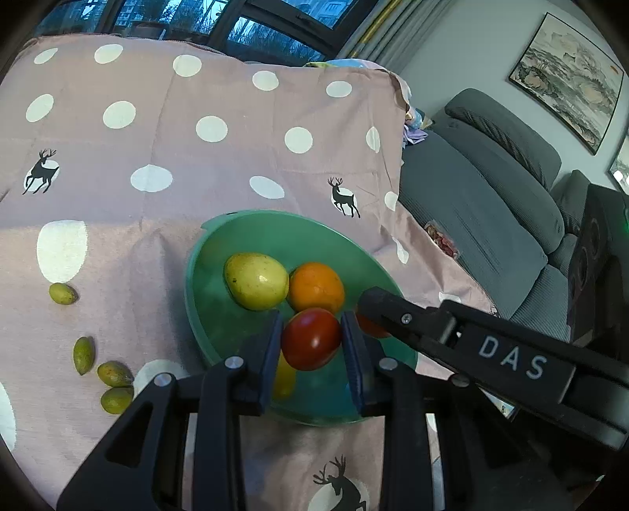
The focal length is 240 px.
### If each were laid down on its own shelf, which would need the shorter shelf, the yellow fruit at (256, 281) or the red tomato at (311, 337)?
The red tomato

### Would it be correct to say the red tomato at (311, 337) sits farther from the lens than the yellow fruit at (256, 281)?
No

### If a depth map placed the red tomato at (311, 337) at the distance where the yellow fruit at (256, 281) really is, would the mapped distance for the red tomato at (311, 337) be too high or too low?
Too high

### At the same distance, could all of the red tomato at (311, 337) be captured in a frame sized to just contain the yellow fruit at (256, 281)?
Yes

